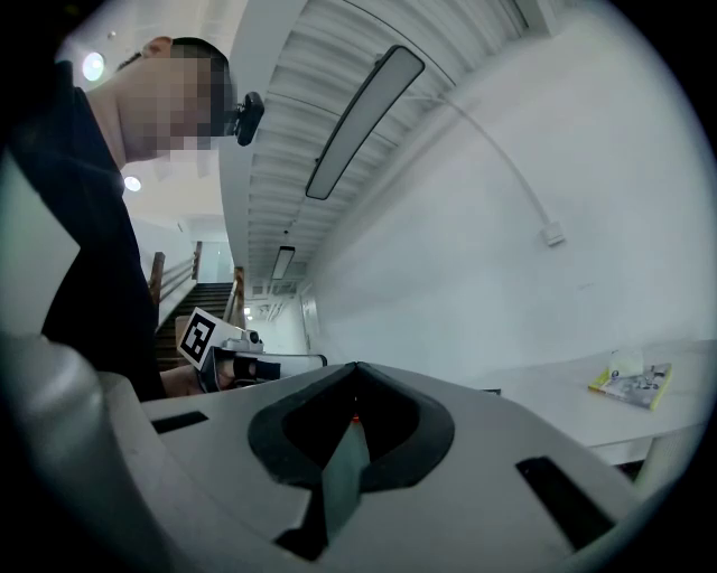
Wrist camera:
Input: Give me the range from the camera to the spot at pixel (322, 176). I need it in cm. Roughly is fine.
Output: approx. 113 cm
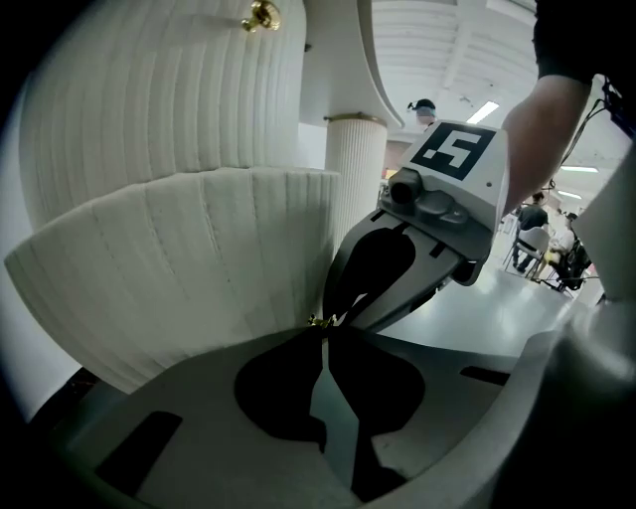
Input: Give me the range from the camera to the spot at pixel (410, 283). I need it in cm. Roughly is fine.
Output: approx. 9 cm
